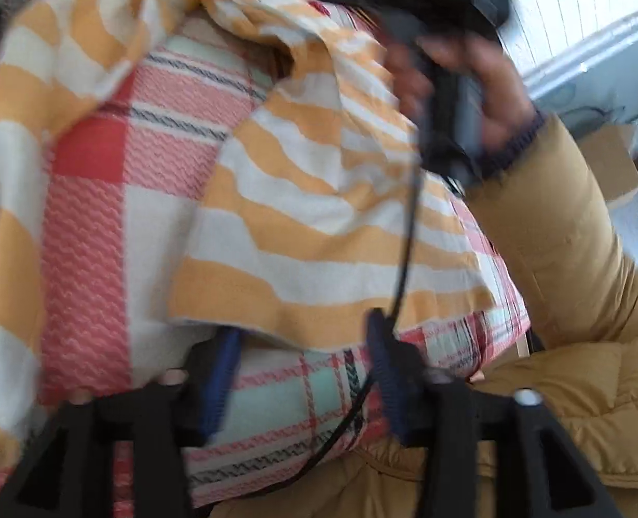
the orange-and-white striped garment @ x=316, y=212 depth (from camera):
7 inches
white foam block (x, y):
No white foam block in this image
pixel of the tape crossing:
Not in frame
